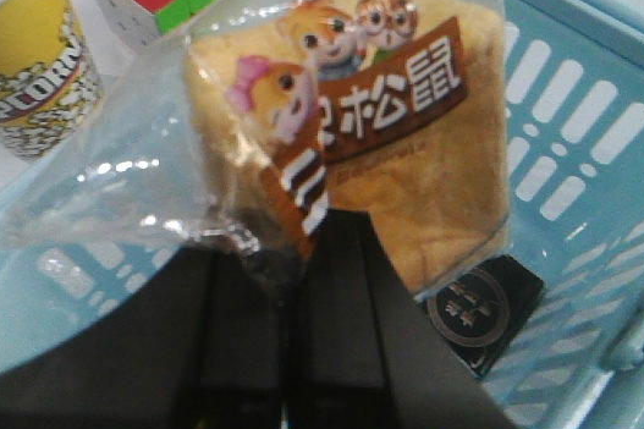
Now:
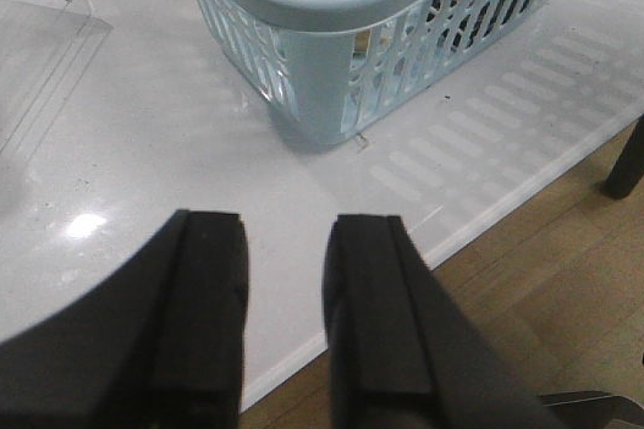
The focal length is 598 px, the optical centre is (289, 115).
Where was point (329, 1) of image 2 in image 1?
out of view
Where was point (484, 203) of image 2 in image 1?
out of view
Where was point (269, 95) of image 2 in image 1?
out of view
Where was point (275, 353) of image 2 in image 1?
out of view
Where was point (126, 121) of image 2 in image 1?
out of view
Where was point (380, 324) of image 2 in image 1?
on the gripper
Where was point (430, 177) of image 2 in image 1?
out of view
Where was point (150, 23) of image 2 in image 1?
hidden
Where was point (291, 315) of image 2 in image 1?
out of view
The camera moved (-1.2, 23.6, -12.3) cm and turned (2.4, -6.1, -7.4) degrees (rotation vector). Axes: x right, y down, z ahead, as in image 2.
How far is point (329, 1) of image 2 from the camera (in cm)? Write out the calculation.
In image 1: out of view, so can't triangulate
Depth by eye ≈ 26.9 cm
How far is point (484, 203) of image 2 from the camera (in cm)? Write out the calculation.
In image 1: out of view, so can't triangulate
Depth by eye ≈ 41.1 cm
